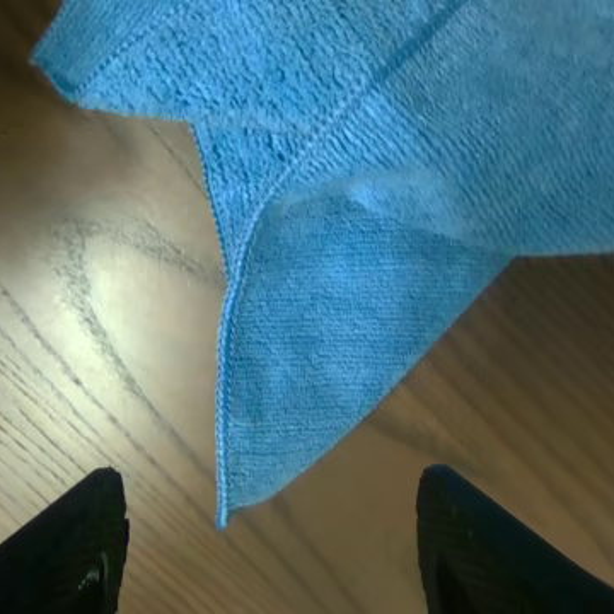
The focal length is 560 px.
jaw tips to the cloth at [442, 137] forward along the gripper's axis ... 7.8 centimeters
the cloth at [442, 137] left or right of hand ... right
